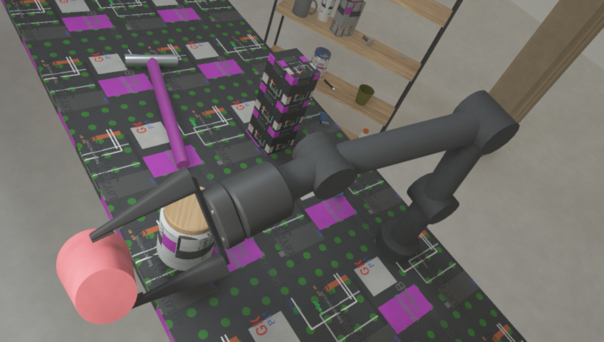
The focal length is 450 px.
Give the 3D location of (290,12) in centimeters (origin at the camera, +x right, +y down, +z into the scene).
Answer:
(-5.4, -72.5, 205.3)

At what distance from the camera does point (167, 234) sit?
644 millimetres

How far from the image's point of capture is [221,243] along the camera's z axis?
1.691ft

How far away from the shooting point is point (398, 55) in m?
2.085

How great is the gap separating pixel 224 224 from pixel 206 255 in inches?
9.06

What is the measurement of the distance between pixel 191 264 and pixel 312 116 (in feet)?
1.599

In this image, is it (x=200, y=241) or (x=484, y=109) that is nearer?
(x=484, y=109)

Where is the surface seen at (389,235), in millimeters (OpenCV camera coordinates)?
(162, 120, 832)

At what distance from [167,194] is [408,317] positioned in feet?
1.627

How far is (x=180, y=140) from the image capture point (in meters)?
0.849

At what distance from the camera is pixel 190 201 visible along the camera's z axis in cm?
65.5

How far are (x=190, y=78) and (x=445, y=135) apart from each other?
63.2 cm

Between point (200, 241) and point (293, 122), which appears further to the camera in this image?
point (293, 122)

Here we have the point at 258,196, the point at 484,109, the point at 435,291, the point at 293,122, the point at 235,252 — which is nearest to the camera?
the point at 258,196

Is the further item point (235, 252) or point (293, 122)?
point (293, 122)

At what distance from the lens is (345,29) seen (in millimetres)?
2022

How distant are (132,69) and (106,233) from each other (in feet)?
2.023

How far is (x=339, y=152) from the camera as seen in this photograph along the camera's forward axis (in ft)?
1.838

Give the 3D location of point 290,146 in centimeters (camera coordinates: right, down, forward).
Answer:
(-2.5, -5.2, 95.2)

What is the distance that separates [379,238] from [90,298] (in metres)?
0.547

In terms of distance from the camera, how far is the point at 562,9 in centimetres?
203.5

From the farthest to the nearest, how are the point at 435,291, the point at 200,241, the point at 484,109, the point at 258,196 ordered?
the point at 435,291
the point at 200,241
the point at 484,109
the point at 258,196

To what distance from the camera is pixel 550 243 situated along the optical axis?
2.420 metres
